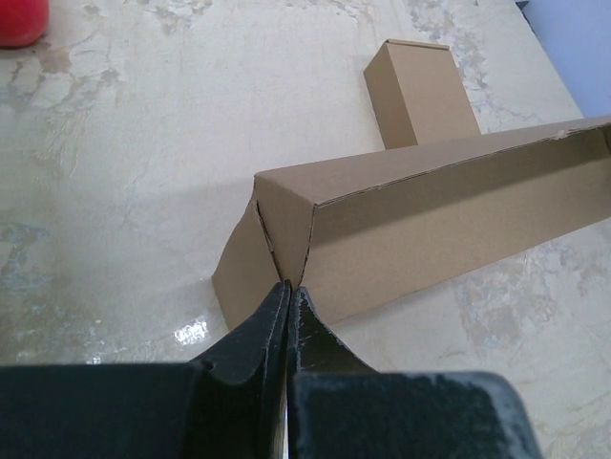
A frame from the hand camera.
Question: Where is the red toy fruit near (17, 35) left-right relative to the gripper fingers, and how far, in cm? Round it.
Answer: left 24

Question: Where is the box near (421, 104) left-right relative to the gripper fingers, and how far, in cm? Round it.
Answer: right 13

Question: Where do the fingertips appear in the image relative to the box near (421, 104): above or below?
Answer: Below.

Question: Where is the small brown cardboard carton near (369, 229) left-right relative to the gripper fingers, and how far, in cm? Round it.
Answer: right 4

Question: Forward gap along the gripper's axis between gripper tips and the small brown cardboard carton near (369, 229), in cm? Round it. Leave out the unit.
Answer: 6

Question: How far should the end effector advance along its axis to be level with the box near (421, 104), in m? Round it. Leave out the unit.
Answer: 0.29

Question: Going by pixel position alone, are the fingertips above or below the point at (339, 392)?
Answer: Above.

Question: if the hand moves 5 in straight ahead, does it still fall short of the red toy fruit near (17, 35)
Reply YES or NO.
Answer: YES.

